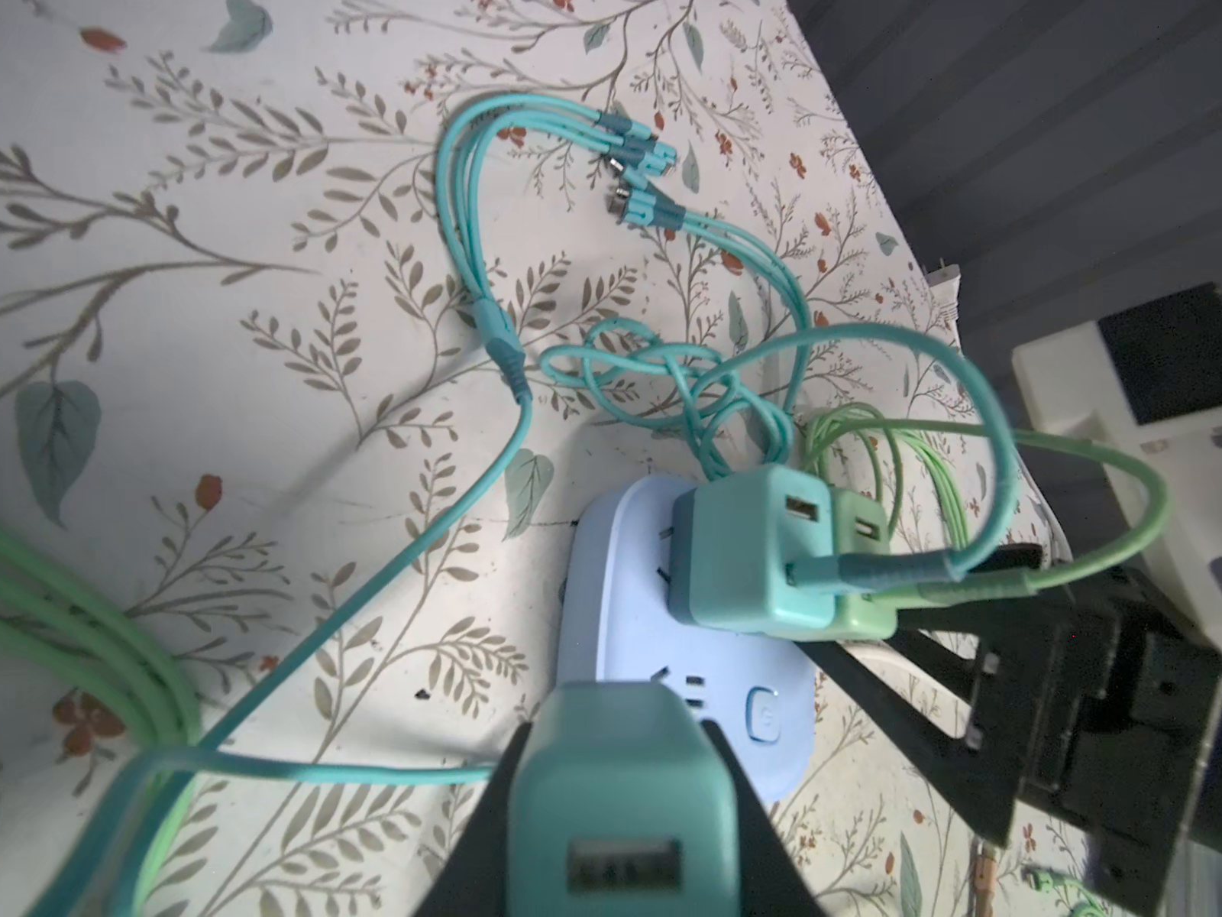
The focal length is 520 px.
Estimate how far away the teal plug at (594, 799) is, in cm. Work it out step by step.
Physical size ≈ 3.0 cm
Opposite edges: (509, 799), (735, 799)
Size in pixels = 735 - 509 = 226 px
Distance from the camera = focal length * physical size / size in pixels = 520 * 3.0 / 226 = 6.9 cm
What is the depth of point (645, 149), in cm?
25.1
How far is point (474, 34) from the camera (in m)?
0.219
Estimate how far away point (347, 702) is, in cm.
14.1
